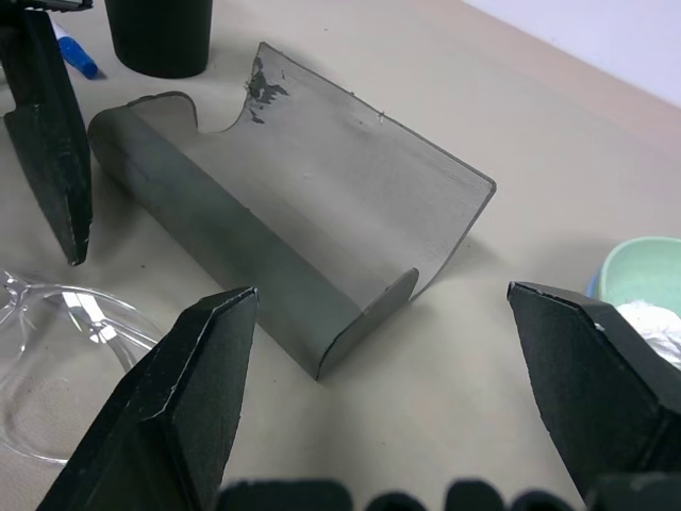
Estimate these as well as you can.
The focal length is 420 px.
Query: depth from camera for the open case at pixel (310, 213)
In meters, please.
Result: The open case at pixel (310, 213) sits about 0.212 meters away.
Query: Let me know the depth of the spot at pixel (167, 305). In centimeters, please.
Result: It's roughly 16.5 centimeters from the lens.
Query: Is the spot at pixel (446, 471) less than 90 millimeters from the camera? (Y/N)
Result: N.
